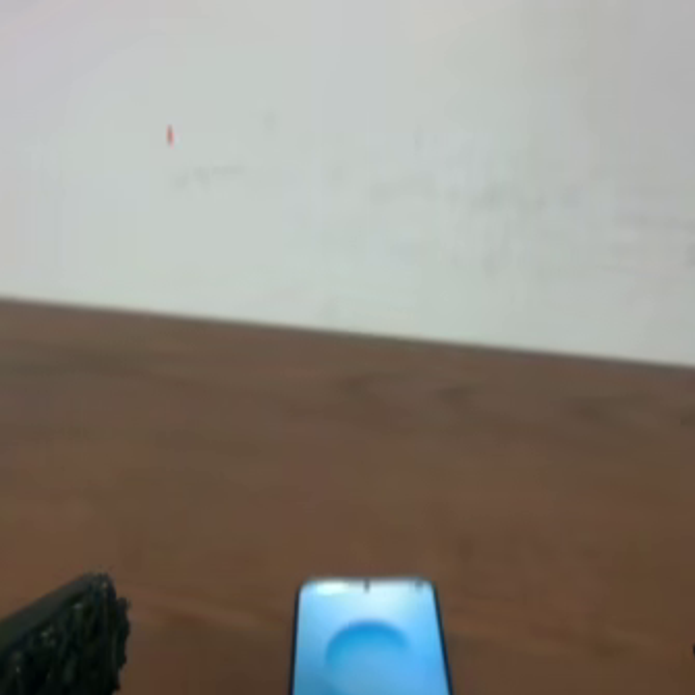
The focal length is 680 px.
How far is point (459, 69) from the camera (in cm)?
54.7
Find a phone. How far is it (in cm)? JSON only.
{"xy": [370, 681], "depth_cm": 31.8}
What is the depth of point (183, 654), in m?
0.331
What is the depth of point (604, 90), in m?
0.553
